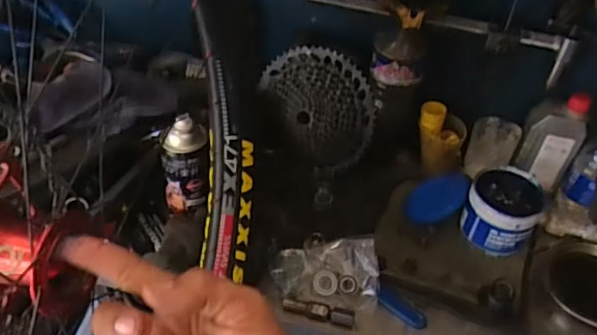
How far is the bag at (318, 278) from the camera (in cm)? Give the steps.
Edges: (270, 273), (379, 273)
True span ≈ 14.7 cm
Span in pixels = 379 − 270 = 109 px
Focal length ≈ 550 px
Depth = focal length × true span / span in pixels = 550 × 14.7 / 109 = 74.2 cm
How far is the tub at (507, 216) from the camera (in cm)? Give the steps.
Edges: (502, 166), (502, 255)
True span ≈ 13.2 cm
Span in pixels = 255 − 166 = 89 px
Depth = focal length × true span / span in pixels = 550 × 13.2 / 89 = 81.6 cm
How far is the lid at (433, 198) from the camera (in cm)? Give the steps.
Edges: (404, 208), (468, 190)
True span ≈ 10.2 cm
Span in pixels = √((468 − 404)² + (208 − 190)²) = 66 px
Depth = focal length × true span / span in pixels = 550 × 10.2 / 66 = 85.0 cm
